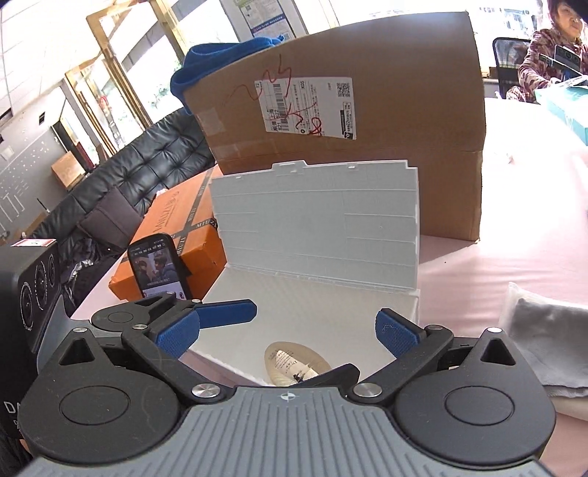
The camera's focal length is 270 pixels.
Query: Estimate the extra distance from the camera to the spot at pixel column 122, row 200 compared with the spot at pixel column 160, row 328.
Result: 150.6 centimetres
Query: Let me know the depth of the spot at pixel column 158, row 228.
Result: 45.6 centimetres
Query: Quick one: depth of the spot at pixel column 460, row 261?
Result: 30.2 centimetres
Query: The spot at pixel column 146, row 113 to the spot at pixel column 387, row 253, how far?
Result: 293.5 centimetres
